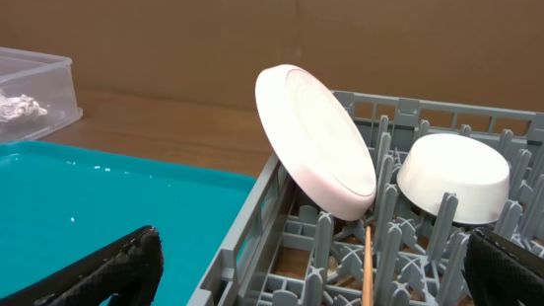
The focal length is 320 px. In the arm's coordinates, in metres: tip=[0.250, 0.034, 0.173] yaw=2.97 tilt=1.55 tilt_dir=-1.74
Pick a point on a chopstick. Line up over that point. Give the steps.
Chopstick: at (367, 255)
Spot straight below the gripper: below the image
Offset right in the image: about 0.055 m
Offset up in the image: about 0.133 m
Image right, in the arm's axes = (cos(yaw), sin(yaw)) = (cos(2.97), sin(2.97)) = (-0.985, 0.171)
Image up, in the arm's axes = (-sin(yaw), cos(yaw)) = (-0.171, -0.985)
Move = offset right * image right + offset up * image up = 0.055 * (-0.985, 0.171) + 0.133 * (-0.171, -0.985) = (-0.077, -0.122) m
Goal = tip + move = (0.250, 0.034) + (-0.077, -0.122) = (0.173, -0.088) m
Distance to move = sqrt((-0.077)^2 + (-0.122)^2) = 0.144 m
Lined up already (within 0.02 m)? 0.144 >= 0.02, so no
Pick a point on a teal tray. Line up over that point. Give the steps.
Teal tray: at (82, 195)
Spot straight below the gripper: below the image
Offset right in the image: about -0.272 m
Offset up in the image: about 0.237 m
Image right, in the arm's axes = (cos(yaw), sin(yaw)) = (cos(2.97), sin(2.97)) = (-0.985, 0.171)
Image up, in the arm's axes = (-sin(yaw), cos(yaw)) = (-0.171, -0.985)
Move = offset right * image right + offset up * image up = -0.272 * (-0.985, 0.171) + 0.237 * (-0.171, -0.985) = (0.227, -0.280) m
Goal = tip + move = (0.250, 0.034) + (0.227, -0.280) = (0.477, -0.246) m
Distance to move = sqrt(0.227^2 + (-0.280)^2) = 0.360 m
Lined up already (within 0.02 m)? 0.360 >= 0.02, so no
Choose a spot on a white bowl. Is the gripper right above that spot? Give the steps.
White bowl: at (451, 164)
Spot straight below the gripper: below the image
Offset right in the image: about 0.140 m
Offset up in the image: about 0.196 m
Image right, in the arm's axes = (cos(yaw), sin(yaw)) = (cos(2.97), sin(2.97)) = (-0.985, 0.171)
Image up, in the arm's axes = (-sin(yaw), cos(yaw)) = (-0.171, -0.985)
Move = offset right * image right + offset up * image up = 0.140 * (-0.985, 0.171) + 0.196 * (-0.171, -0.985) = (-0.171, -0.169) m
Goal = tip + move = (0.250, 0.034) + (-0.171, -0.169) = (0.079, -0.135) m
Distance to move = sqrt((-0.171)^2 + (-0.169)^2) = 0.240 m
Lined up (within 0.02 m)? 0.240 >= 0.02, so no
